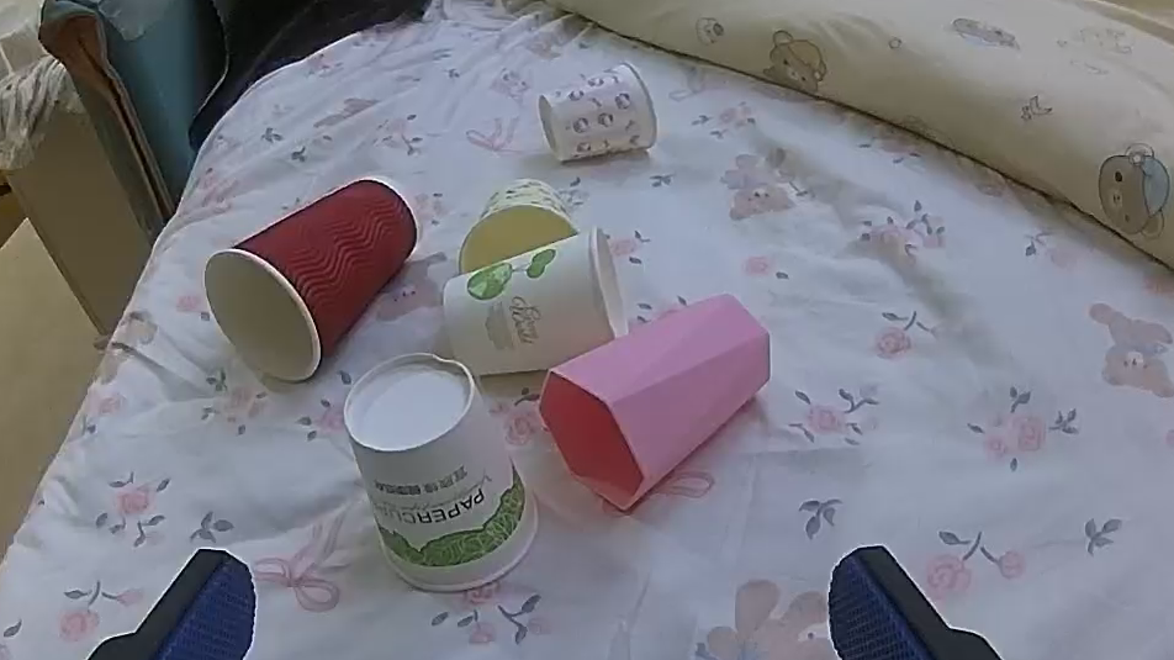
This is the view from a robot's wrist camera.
Suppose the wrist-camera picture is spun 180 degrees. Of the red cup seen at (300,280) or the pink cup seen at (629,408), which ends up closer to the image's top?
the pink cup

Does a push to the right in the image carry the red cup seen at (300,280) away from or toward the pink cup seen at (629,408)?
toward

If this photo were flipped vertically, top to bottom, would the pink cup seen at (629,408) be on the left or right side of the red cup seen at (300,280)?
right

